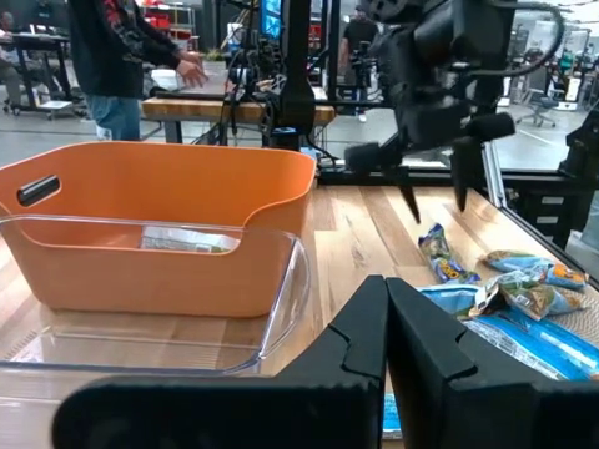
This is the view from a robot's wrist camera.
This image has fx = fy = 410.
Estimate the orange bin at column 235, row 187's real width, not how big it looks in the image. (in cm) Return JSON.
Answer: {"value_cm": 24.0}
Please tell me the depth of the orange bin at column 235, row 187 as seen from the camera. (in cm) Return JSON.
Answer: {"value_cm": 51.0}
